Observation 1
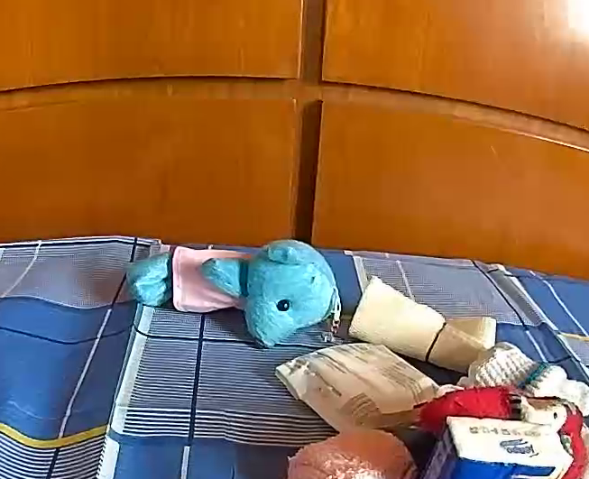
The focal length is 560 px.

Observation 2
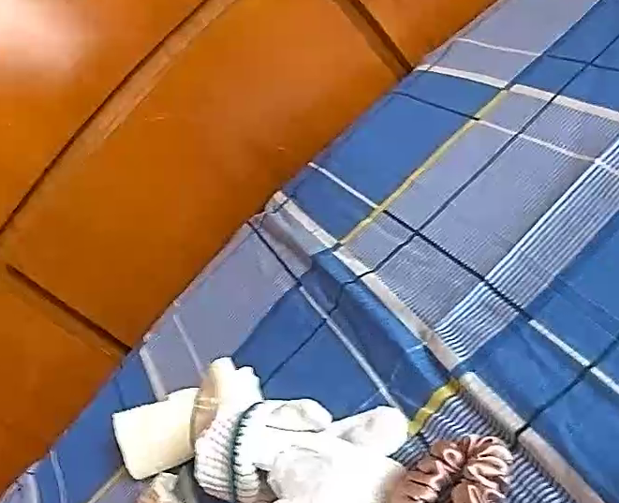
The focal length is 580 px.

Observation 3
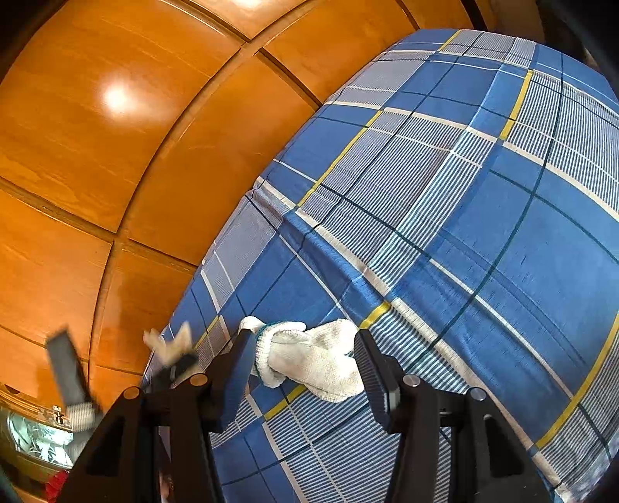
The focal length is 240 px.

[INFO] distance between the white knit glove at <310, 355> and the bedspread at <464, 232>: 14.5 centimetres
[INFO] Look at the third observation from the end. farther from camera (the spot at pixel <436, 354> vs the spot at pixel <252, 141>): The spot at pixel <252, 141>
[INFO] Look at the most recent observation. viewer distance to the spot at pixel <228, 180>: 36.9 centimetres
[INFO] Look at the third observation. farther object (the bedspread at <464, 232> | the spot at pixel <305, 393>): The spot at pixel <305, 393>
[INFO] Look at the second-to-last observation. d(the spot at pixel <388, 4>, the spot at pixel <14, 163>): 36.0 centimetres
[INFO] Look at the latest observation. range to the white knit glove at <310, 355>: 16.6 centimetres
